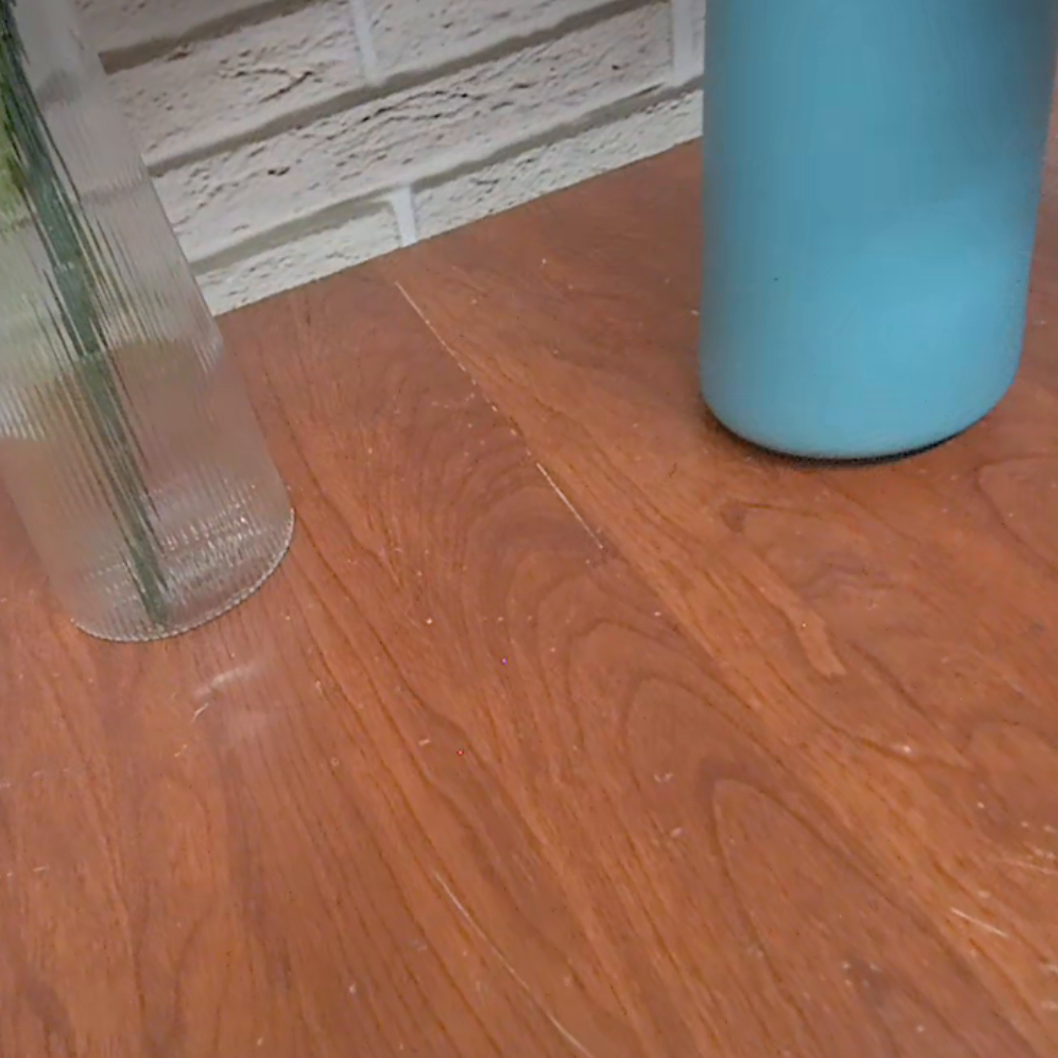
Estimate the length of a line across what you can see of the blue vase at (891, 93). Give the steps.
True size ≈ 9.0 cm
Opposite edges: (708, 85), (1050, 101)
Size in the image = √((1050 - 708)² + (101 - 85)²) = 342 px
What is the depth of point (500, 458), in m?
0.363
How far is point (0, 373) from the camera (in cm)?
28.9
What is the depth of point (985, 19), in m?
0.242
